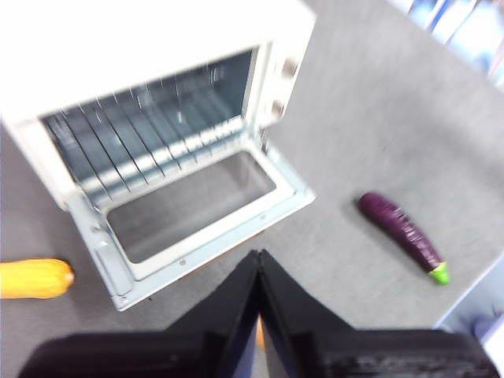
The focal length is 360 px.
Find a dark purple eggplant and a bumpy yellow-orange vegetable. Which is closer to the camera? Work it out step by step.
Dark purple eggplant: pixel (386, 214), depth ≈ 52.8 cm
Bumpy yellow-orange vegetable: pixel (35, 277), depth ≈ 40.2 cm
Comparison: 40.2 < 52.8
Closer: bumpy yellow-orange vegetable
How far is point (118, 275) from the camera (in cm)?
41.1
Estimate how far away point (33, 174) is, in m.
0.51
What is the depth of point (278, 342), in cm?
8.6
